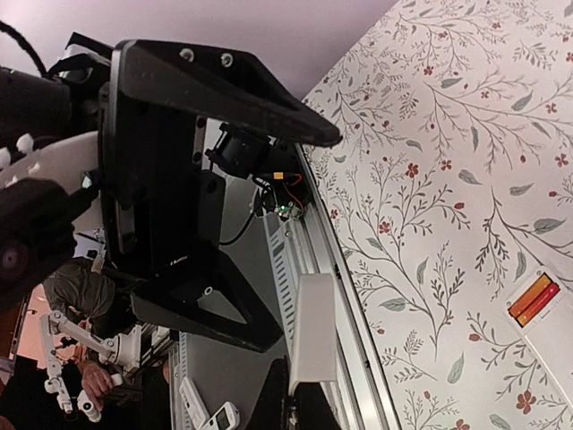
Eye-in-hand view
**Question:** How far into the scene is pixel (350, 402), counting from the camera? No need to be exact.
**Answer:** ~289mm

**Question:** Which one is closer up, pixel (29, 257) or pixel (217, 53)?
**Answer:** pixel (29, 257)

**Question:** I want to know how far pixel (301, 253) is from the camera. No need to be exact.
**Answer:** ~447mm

**Question:** How far from the camera would you say pixel (101, 173) is? No need to be exact.
**Answer:** ~128mm

**Question:** What's nearer the camera in this picture, pixel (414, 71) or pixel (212, 115)?
**Answer:** pixel (212, 115)

**Question:** how far between pixel (414, 71) and pixel (301, 253)
No need to be exact.
**Answer:** ~322mm

